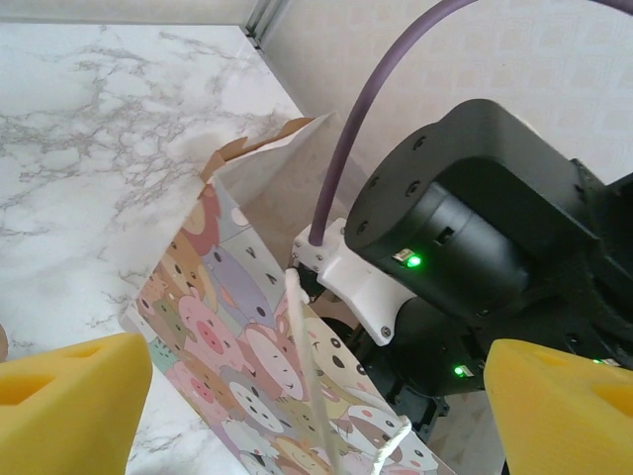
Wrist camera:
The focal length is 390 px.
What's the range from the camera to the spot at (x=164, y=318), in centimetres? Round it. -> about 30 cm
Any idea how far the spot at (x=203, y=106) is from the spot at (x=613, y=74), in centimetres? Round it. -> about 54 cm
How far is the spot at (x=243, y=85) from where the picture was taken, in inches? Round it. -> about 25 in
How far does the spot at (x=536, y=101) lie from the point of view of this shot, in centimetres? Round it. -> about 53 cm
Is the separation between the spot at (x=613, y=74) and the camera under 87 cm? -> yep
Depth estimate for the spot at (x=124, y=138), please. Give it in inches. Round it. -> about 18 in
